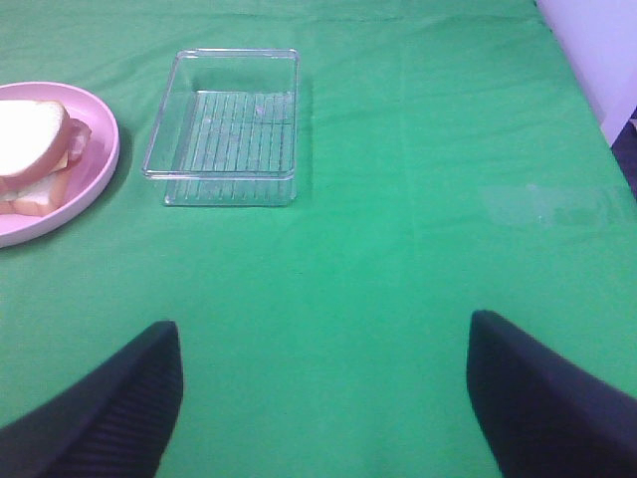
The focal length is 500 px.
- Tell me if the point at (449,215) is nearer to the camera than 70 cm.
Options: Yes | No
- Yes
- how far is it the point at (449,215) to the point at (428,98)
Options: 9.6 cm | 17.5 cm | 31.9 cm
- 17.5 cm
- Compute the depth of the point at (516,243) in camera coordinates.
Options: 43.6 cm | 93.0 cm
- 43.6 cm
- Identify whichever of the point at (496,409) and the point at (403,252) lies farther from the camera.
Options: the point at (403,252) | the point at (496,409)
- the point at (403,252)
